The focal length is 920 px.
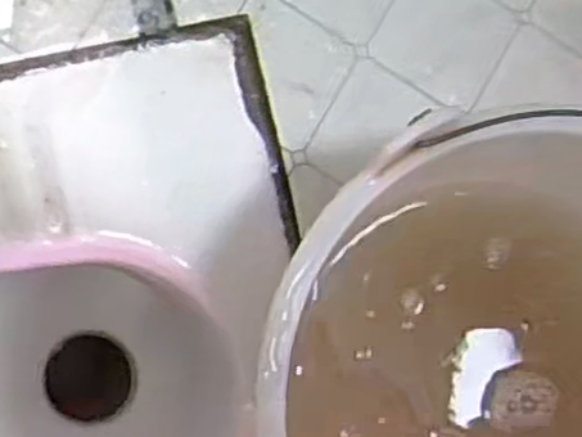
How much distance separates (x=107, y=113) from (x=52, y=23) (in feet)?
0.229

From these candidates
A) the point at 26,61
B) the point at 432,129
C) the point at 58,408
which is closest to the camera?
the point at 432,129

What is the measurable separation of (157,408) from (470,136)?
41.2 cm

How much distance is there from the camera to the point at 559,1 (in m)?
0.677

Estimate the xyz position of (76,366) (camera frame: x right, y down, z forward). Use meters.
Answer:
(-0.184, 0.128, 0.769)

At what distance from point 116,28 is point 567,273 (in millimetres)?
323

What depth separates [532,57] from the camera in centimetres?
67.4

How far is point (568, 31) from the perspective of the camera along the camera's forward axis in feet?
2.227

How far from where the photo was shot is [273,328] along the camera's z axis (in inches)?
16.84

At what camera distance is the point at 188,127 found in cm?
62.9

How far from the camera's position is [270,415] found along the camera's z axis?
1.377ft

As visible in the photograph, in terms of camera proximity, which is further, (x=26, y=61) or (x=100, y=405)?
(x=100, y=405)

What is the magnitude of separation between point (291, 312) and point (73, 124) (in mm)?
260

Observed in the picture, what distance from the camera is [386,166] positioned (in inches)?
17.31

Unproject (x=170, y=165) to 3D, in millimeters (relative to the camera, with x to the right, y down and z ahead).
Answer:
(-84, -37, 627)

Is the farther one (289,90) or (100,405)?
(100,405)

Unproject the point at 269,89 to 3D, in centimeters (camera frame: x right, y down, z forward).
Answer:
(-1.6, -8.9, 63.9)

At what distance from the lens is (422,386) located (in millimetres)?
515

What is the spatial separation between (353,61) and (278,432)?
0.316 m

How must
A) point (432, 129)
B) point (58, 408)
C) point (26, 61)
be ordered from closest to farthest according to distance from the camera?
1. point (432, 129)
2. point (26, 61)
3. point (58, 408)

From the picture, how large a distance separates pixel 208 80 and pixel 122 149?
0.076 metres

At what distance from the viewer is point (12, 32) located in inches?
23.48
